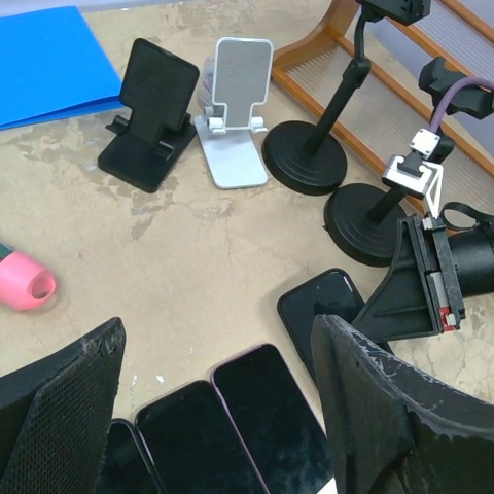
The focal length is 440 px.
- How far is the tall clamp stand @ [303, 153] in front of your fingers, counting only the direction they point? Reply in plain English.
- For the fingertips to be even with the tall clamp stand @ [303, 153], the arm must advance 373 mm.
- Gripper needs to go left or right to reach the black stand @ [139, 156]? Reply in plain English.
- With respect to the fingers, the black stand @ [139, 156] is located on the left.
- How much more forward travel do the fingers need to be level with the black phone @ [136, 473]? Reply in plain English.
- Moving straight along its axis, the tool tip reaches the level of the black phone @ [136, 473] after 18 mm.
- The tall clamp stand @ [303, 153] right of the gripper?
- Yes.
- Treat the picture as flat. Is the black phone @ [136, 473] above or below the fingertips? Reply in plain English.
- The black phone @ [136, 473] appears below the fingertips in the picture.
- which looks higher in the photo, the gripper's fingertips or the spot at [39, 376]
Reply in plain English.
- The gripper's fingertips are higher in the photo.
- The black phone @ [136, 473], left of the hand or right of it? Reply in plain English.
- The black phone @ [136, 473] lies to the gripper's left.
